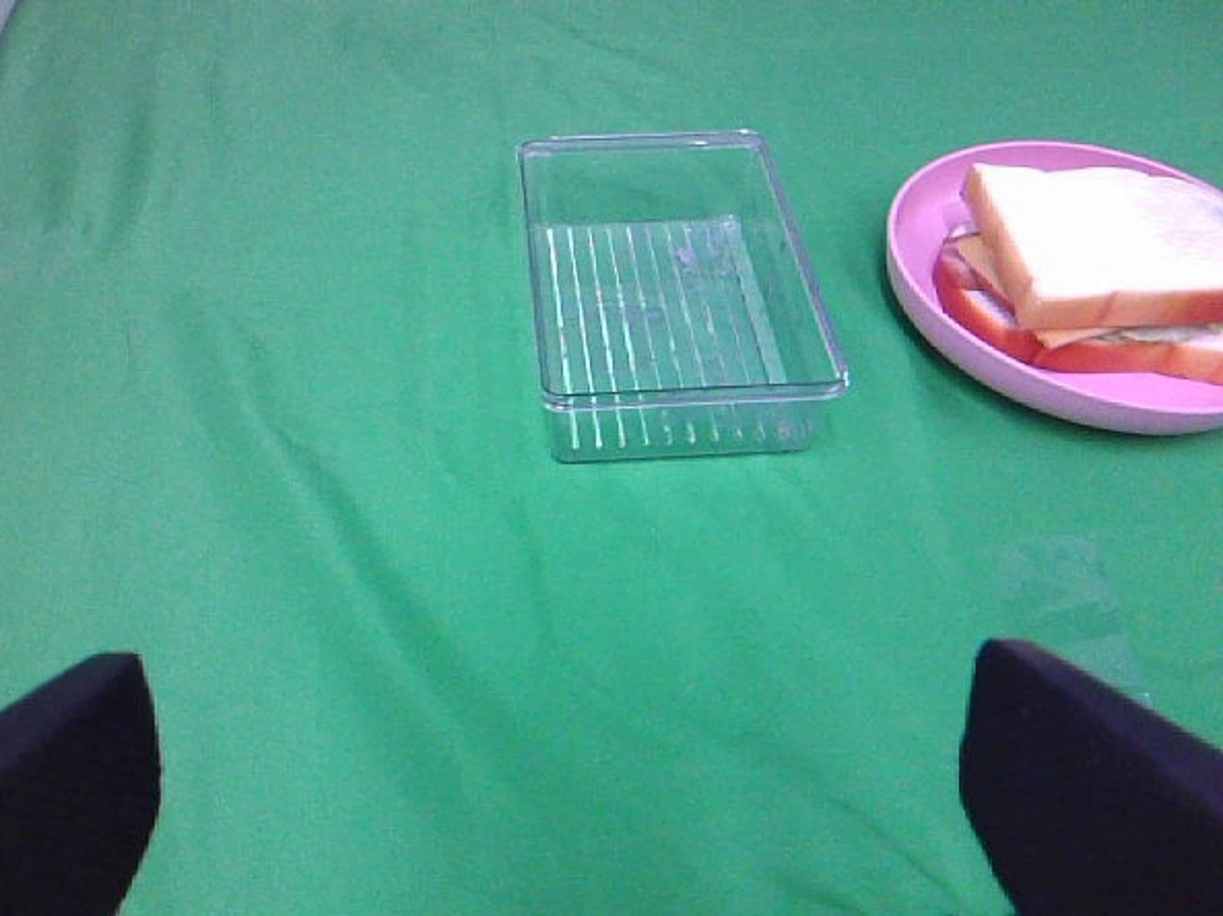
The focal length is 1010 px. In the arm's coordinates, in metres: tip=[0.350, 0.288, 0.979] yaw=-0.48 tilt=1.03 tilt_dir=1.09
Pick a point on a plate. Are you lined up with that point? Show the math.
Plate: at (1129, 403)
Where the gripper would land if lowered vertically: below the picture
Gap right in the picture ≈ 0.259 m
Gap up in the picture ≈ 0.247 m
Picture right, in the arm's axes = (cos(yaw), sin(yaw)) = (cos(-0.48), sin(-0.48)) = (0.887, -0.462)
Picture up, in the arm's axes = (-sin(yaw), cos(yaw)) = (0.462, 0.887)
Move = gap right × picture right + gap up × picture up = 0.259 × (0.887, -0.462) + 0.247 × (0.462, 0.887) = (0.344, 0.099) m
Target = tip + move = (0.350, 0.288) + (0.344, 0.099) = (0.694, 0.387) m
Length of the move = √(0.344² + 0.099²) = 0.358 m
Lined up (within 0.02 m)? 0.358 ≥ 0.02, so no
